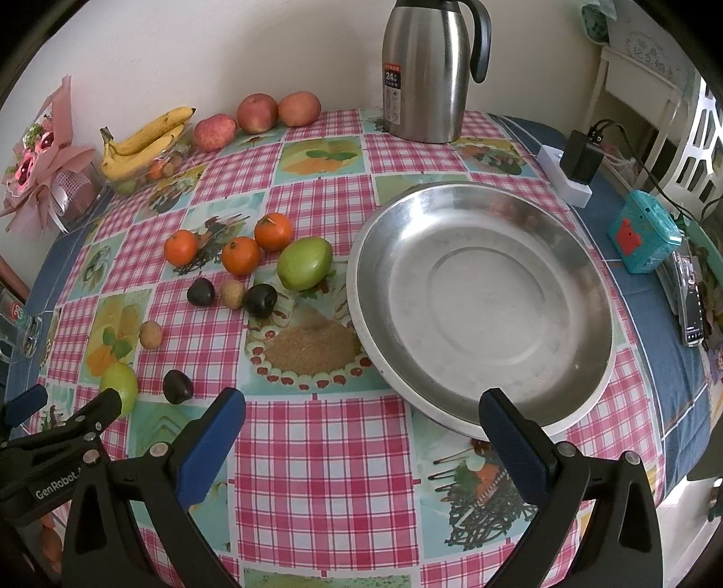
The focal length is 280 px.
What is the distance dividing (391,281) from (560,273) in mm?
171

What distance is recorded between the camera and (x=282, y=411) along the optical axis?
0.182 metres

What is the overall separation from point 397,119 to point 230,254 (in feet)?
0.997

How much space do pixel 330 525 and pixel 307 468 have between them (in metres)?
0.043

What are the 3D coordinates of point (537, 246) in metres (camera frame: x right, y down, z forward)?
(0.179, -0.066, 0.234)

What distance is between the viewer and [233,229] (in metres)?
0.275

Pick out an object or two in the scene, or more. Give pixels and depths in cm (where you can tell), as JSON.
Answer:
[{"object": "steel plate", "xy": [479, 303], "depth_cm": 21.5}, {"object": "green fruit", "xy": [119, 385]}, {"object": "steel thermos", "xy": [425, 68]}]

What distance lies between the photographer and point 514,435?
0.236 feet

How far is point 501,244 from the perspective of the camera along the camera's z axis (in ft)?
0.795

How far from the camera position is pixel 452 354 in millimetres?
195

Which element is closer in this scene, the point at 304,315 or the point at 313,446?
the point at 313,446

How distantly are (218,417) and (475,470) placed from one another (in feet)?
0.525

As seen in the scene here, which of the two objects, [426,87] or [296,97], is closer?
[426,87]

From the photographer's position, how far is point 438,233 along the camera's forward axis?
24.9 cm

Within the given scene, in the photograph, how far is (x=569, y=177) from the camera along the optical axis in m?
0.260

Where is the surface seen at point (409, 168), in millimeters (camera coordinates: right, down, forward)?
(61, -176, 306)

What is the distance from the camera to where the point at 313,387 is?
0.190 metres

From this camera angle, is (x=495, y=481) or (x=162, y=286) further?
(x=162, y=286)
